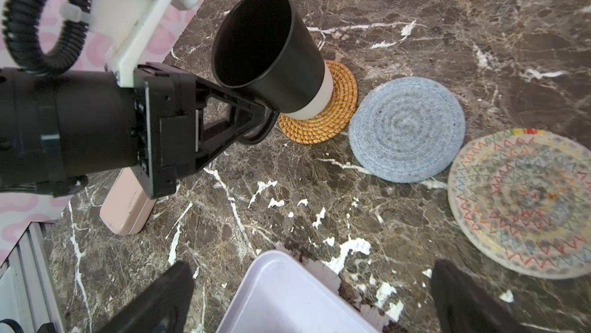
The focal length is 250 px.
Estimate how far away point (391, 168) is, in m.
0.241
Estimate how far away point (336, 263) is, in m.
0.237
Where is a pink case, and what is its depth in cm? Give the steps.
Pixel: (126, 207)
Opposite edges: (109, 192), (148, 216)
Apparent size = √((148 − 109)² + (216 − 192)²) = 46 px
Physical size ≈ 6.8 cm
Distance from the camera = focal length × physical size ÷ apparent size = 250 × 6.8 ÷ 46 = 37.0 cm
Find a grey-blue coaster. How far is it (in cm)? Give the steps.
Pixel: (407, 125)
Opposite edges: (378, 176), (438, 83)
Apparent size = √((438 − 378)² + (176 − 83)²) = 111 px
Physical size ≈ 10.6 cm
Distance from the camera = focal length × physical size ÷ apparent size = 250 × 10.6 ÷ 111 = 23.9 cm
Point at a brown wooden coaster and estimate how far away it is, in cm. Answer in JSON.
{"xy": [310, 131], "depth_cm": 29.3}
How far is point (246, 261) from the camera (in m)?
0.276
